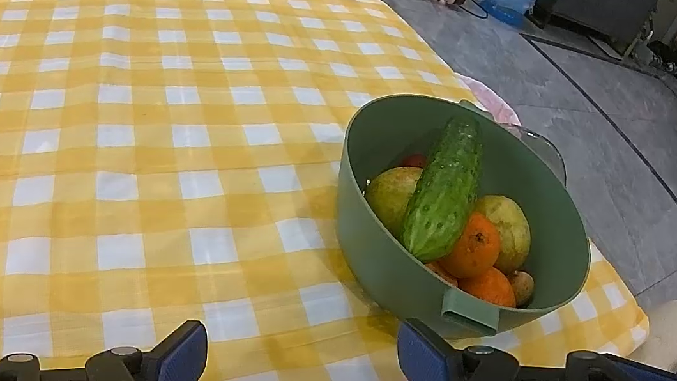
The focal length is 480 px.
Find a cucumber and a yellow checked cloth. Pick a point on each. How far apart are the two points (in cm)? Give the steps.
Cucumber: pixel (443, 200), depth ≈ 25.6 cm
Yellow checked cloth: pixel (56, 174), depth ≈ 31.4 cm
Offset across the image ≈ 25.7 cm
Depth offset = 31.4 − 25.6 = 5.8 cm
Distance = √(offset across the image² + depth offset²) = √(25.7² + 5.8²) = 26.3 cm
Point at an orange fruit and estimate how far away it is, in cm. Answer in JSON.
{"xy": [475, 252], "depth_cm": 28.2}
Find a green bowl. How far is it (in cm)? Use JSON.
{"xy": [393, 128], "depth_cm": 36.0}
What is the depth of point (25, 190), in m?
0.296
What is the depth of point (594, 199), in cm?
135.8
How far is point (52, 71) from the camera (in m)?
0.387
